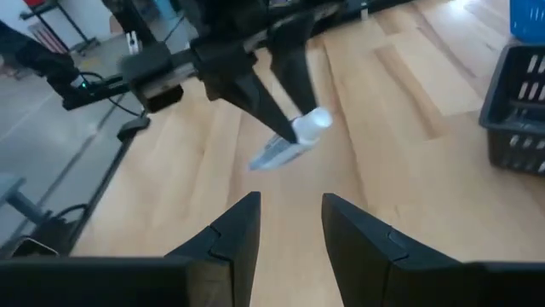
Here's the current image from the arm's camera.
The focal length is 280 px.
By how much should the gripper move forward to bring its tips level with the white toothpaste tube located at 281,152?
~10.0 cm
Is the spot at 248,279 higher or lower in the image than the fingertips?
lower
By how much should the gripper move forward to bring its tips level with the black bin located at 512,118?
~14.7 cm
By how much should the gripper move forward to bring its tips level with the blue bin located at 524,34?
~24.0 cm
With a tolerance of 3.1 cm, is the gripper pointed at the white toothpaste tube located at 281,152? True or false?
true
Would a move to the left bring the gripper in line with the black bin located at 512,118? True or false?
false
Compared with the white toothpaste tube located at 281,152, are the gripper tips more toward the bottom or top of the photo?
bottom
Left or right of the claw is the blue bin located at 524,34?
right
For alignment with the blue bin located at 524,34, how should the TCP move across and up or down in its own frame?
27.3 cm to the right; 7.4 cm up
